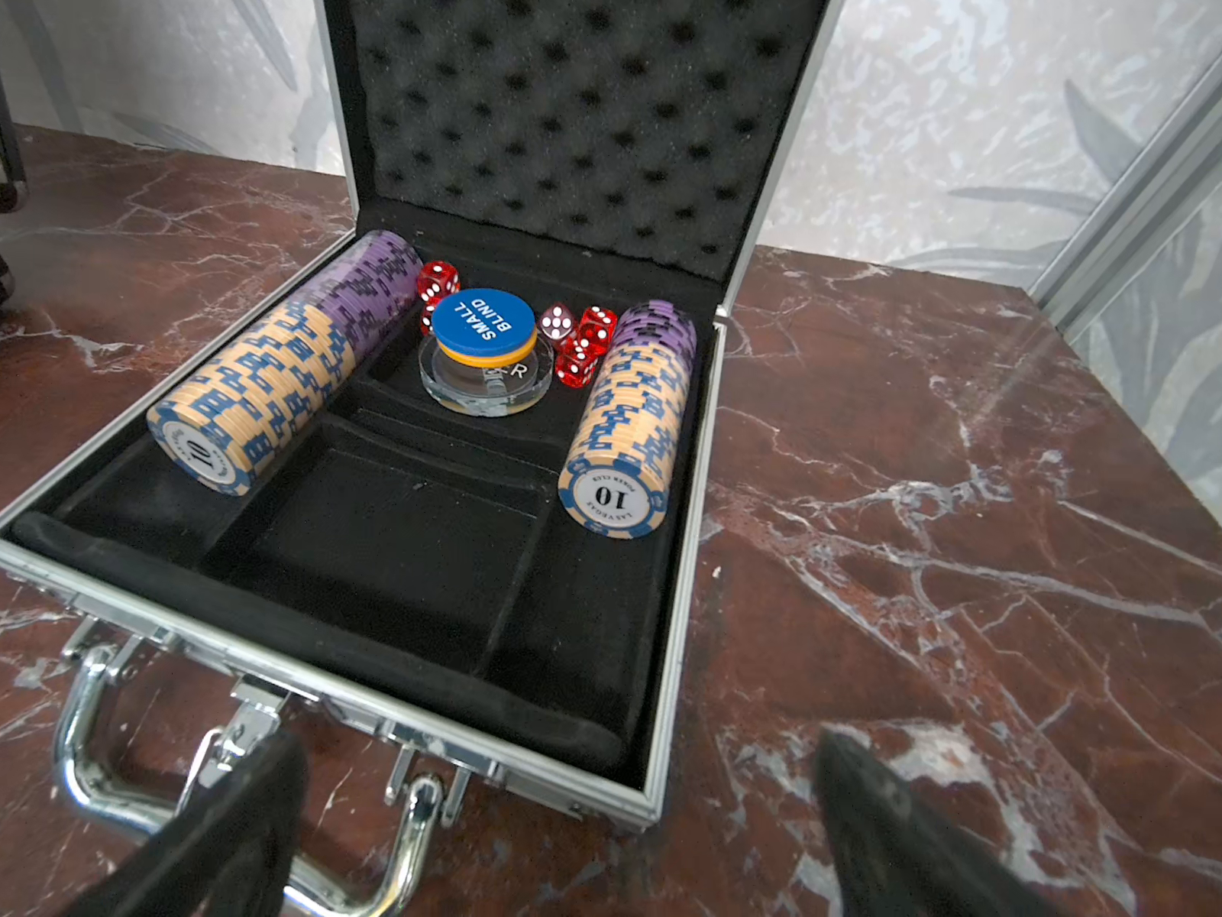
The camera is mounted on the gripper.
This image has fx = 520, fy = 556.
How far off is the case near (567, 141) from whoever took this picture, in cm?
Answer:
Roughly 23.9 cm from the viewpoint.
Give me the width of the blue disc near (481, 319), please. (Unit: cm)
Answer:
Probably around 4.9 cm.
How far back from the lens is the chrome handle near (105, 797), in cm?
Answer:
Looks like 13.3 cm.
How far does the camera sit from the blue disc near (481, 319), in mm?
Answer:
Its depth is about 245 mm.
